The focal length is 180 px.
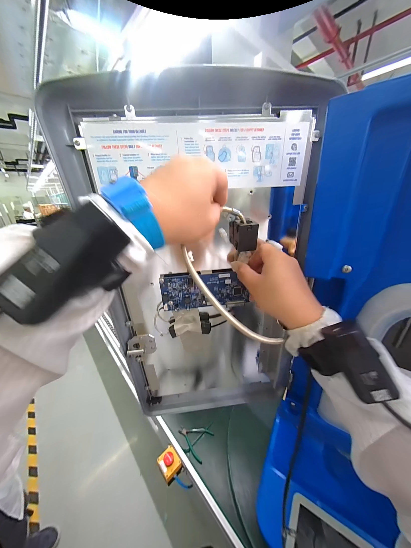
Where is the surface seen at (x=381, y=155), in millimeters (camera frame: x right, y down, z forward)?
(185, -125, 188)

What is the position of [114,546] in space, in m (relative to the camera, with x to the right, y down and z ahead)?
(-0.433, 1.297, 0.855)

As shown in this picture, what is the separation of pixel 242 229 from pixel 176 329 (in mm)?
213

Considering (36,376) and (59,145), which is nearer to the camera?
(36,376)

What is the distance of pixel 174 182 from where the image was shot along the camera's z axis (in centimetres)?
15.7

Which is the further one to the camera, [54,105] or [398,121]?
[54,105]

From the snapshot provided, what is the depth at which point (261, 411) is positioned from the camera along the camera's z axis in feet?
2.589

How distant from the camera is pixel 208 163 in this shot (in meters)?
0.173

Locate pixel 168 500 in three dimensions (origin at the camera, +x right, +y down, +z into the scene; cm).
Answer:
(-19.5, 119.1, 94.2)

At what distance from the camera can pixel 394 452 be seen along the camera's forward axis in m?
0.164

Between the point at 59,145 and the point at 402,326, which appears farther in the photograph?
the point at 402,326

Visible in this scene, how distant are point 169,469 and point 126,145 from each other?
101.8 cm

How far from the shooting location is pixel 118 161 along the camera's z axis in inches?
9.43

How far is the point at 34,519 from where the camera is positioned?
91.7 centimetres

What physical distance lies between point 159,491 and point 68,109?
158.7 centimetres

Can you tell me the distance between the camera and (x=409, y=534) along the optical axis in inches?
6.50

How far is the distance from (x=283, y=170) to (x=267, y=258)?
135 mm

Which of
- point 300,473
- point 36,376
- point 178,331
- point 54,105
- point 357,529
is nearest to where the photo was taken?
point 36,376

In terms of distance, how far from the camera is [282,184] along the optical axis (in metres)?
0.273

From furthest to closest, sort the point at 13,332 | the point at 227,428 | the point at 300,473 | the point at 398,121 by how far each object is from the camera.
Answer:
1. the point at 227,428
2. the point at 300,473
3. the point at 398,121
4. the point at 13,332

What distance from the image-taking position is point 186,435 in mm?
764

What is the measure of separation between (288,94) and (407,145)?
0.502ft

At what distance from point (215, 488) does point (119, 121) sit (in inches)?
40.95
